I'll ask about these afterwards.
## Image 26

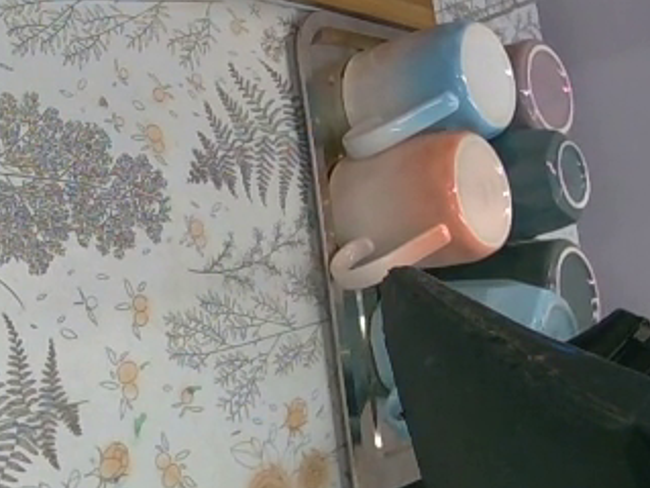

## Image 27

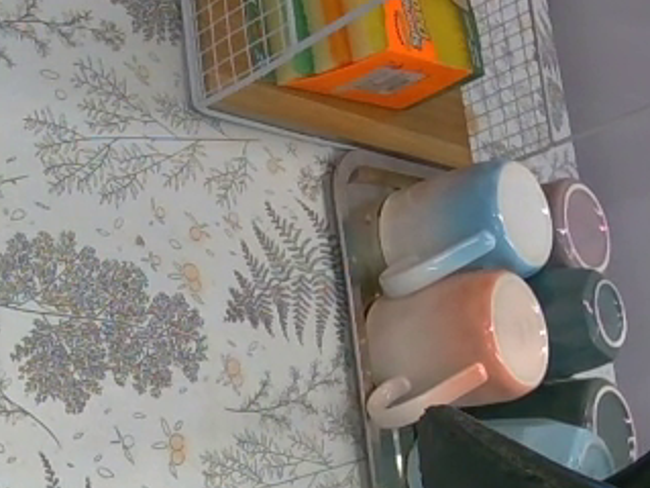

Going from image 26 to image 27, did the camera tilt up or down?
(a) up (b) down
a

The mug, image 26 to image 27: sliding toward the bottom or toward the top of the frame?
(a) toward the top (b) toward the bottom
b

